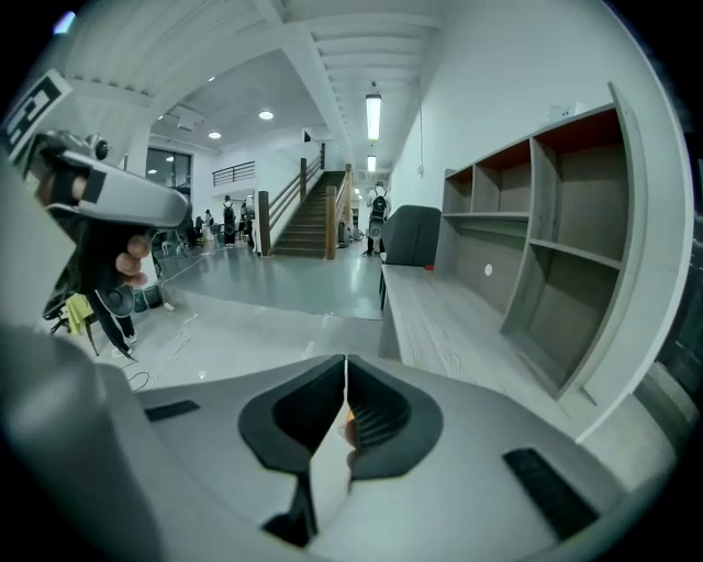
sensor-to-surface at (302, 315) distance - 127.6 cm
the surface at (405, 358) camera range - 32.2 cm
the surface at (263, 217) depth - 291.3 cm
